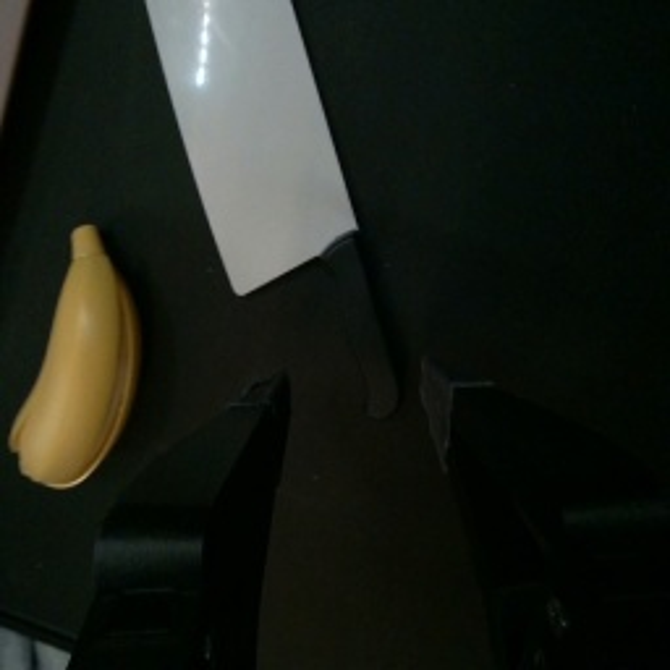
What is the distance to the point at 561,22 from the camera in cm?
12.7

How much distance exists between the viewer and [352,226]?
0.150 meters

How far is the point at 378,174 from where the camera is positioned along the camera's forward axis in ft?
0.480
